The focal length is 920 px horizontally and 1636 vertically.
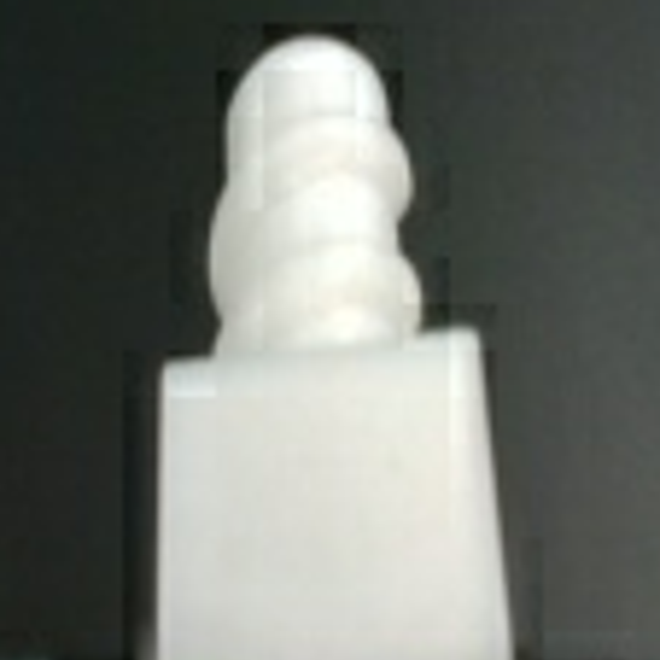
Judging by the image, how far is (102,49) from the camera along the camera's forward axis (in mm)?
218

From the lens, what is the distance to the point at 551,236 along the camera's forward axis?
0.205 m

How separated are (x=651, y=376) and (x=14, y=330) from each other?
0.134 m

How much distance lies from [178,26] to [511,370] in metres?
0.091

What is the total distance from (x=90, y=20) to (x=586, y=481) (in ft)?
0.421

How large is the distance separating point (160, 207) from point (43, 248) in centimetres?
2.6

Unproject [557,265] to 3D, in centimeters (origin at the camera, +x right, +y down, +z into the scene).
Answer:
(4.9, -0.8, 20.3)

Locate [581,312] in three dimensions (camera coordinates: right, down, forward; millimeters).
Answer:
(53, -2, 200)

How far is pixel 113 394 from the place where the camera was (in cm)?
19.2

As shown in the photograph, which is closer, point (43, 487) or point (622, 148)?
point (43, 487)

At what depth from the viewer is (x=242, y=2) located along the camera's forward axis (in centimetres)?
22.2

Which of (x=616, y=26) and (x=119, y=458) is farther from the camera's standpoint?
(x=616, y=26)

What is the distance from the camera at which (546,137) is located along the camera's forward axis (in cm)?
21.3

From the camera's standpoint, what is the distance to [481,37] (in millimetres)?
220

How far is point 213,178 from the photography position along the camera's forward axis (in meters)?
0.207

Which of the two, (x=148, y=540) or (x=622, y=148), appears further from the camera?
(x=622, y=148)

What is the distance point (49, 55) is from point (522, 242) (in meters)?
0.113

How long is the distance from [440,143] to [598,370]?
0.044 meters

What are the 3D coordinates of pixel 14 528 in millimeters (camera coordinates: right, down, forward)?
(-63, 22, 182)

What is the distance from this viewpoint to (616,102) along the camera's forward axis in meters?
0.216

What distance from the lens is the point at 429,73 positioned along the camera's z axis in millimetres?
217
